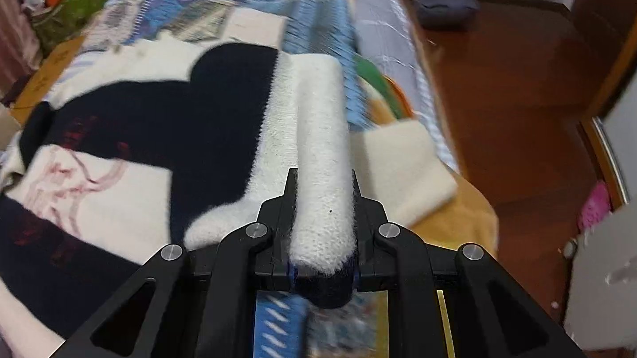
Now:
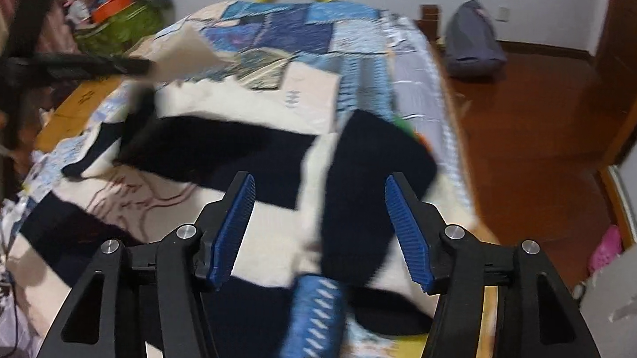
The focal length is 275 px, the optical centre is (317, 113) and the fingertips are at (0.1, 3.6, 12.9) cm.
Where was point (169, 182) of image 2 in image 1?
[101, 161]
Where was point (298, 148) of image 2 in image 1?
[236, 102]
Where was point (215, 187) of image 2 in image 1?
[146, 160]
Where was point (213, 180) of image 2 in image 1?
[144, 152]
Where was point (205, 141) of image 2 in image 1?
[136, 107]
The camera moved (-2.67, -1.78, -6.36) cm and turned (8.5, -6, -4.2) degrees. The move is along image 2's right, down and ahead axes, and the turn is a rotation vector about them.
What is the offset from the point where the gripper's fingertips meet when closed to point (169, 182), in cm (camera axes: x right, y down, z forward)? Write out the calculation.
Match in image 1: (101, 161)
Lens distortion: too large to triangulate
Depth by eye ≈ 30.6 cm
Right of the camera ≈ -18.8 cm
Down from the camera ≈ 8.8 cm
From the fingertips = (right, down, depth) - fingertips = (-18.8, 8.8, 30.6) - (0.1, 3.6, 12.9) = (-18.9, 5.2, 17.7) cm
Between the fingers? no
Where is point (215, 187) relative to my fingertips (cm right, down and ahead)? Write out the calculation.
Match in image 1: (146, 160)
Lens distortion: too large to triangulate
Depth by eye ≈ 29.5 cm
Right of the camera ≈ -11.9 cm
Down from the camera ≈ 8.5 cm
From the fingertips = (right, down, depth) - fingertips = (-11.9, 8.5, 29.5) - (0.1, 3.6, 12.9) = (-12.0, 4.9, 16.6) cm
Between the fingers? no
